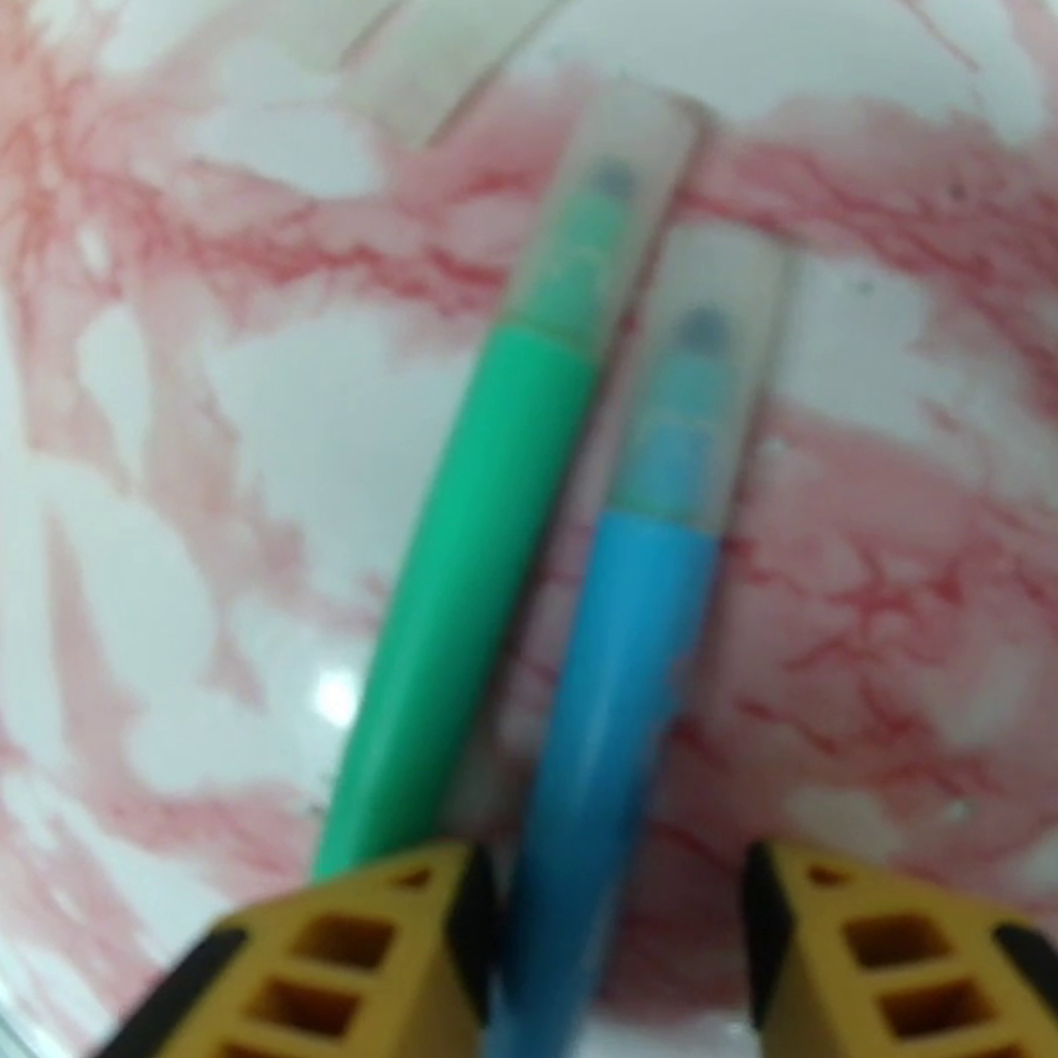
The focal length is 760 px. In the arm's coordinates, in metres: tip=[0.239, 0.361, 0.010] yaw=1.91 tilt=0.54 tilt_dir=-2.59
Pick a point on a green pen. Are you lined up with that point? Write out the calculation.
Green pen: pixel (467, 586)
Spot straight below the gripper: (641, 884)
Error right in the image ≈ -0.019 m
Error up in the image ≈ 0.040 m
Image right, in the arm's axes = (cos(yaw), sin(yaw)) = (cos(1.91), sin(1.91)) = (-0.333, 0.943)
Image up, in the arm's axes = (-sin(yaw), cos(yaw)) = (-0.943, -0.333)
Move = error right × image right + error up × image up = -0.019 × (-0.333, 0.943) + 0.040 × (-0.943, -0.333) = (-0.031, -0.031) m
New position = tip + move = (0.239, 0.361) + (-0.031, -0.031) = (0.208, 0.330) m
Length of the move = √((-0.031)² + (-0.031)²) = 0.044 m
Lined up (within 0.02 m)? 0.044 ≥ 0.02, so no
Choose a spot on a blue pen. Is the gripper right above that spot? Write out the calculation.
Blue pen: pixel (620, 678)
Spot straight below the gripper: (641, 884)
Error right in the image ≈ -0.001 m
Error up in the image ≈ 0.030 m
Image right, in the arm's axes = (cos(yaw), sin(yaw)) = (cos(1.91), sin(1.91)) = (-0.333, 0.943)
Image up, in the arm's axes = (-sin(yaw), cos(yaw)) = (-0.943, -0.333)
Move = error right × image right + error up × image up = -0.001 × (-0.333, 0.943) + 0.030 × (-0.943, -0.333) = (-0.028, -0.011) m
New position = tip + move = (0.239, 0.361) + (-0.028, -0.011) = (0.211, 0.350) m
Length of the move = √((-0.028)² + (-0.011)²) = 0.030 m
Lined up (within 0.02 m)? 0.030 ≥ 0.02, so no
